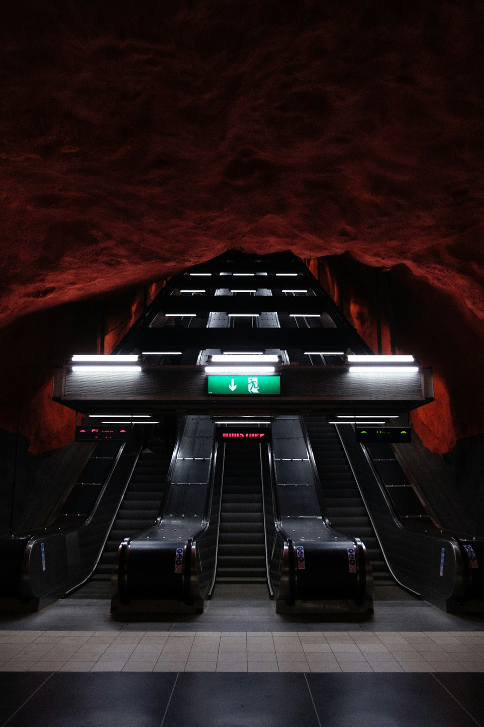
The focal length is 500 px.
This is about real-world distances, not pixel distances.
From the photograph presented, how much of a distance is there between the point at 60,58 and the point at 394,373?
7.59 meters

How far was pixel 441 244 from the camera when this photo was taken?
6.69 m

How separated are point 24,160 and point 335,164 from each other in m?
3.15

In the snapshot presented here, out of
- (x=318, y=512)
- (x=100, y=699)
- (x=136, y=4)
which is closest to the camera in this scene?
(x=136, y=4)

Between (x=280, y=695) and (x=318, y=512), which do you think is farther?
(x=318, y=512)

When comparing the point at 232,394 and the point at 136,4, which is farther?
the point at 232,394

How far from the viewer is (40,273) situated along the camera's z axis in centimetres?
685

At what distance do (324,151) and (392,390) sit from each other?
5.50 m

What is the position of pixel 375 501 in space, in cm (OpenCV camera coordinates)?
(311, 322, 1159)

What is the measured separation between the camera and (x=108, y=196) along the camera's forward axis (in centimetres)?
570

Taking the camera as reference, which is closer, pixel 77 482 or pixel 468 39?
pixel 468 39

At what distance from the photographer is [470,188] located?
5.31 metres

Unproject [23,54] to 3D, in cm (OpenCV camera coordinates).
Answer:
(-161, -227, 367)

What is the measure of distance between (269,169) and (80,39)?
2.41 metres

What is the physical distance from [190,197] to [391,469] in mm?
9641

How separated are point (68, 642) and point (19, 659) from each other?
28.0 inches

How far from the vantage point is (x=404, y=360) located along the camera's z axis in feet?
30.0

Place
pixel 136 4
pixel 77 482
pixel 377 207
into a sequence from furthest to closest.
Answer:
1. pixel 77 482
2. pixel 377 207
3. pixel 136 4

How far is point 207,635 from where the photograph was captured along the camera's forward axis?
244 inches

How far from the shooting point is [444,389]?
1066 centimetres

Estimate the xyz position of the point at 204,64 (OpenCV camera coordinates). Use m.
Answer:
(-0.30, -2.35, 3.92)

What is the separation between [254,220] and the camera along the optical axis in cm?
659

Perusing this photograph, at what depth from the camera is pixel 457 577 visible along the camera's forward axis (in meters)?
7.29
